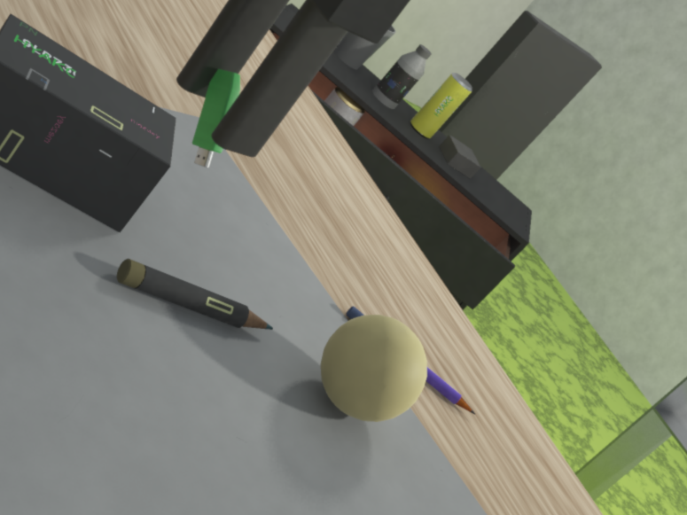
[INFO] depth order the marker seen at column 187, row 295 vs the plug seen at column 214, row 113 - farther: The marker.
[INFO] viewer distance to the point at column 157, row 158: 66 centimetres.
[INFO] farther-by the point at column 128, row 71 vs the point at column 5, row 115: 26 centimetres.
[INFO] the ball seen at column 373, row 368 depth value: 67 centimetres.
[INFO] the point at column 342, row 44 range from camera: 203 centimetres.
